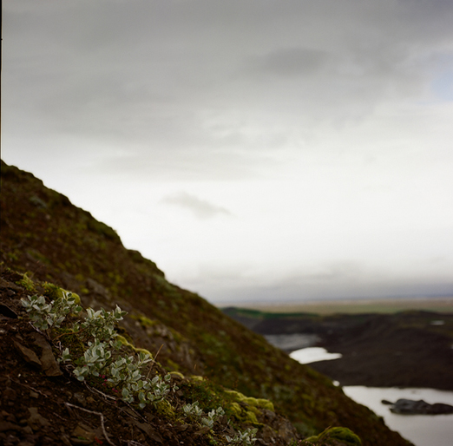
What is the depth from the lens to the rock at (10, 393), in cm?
389.6
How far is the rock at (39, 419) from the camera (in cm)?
376.0
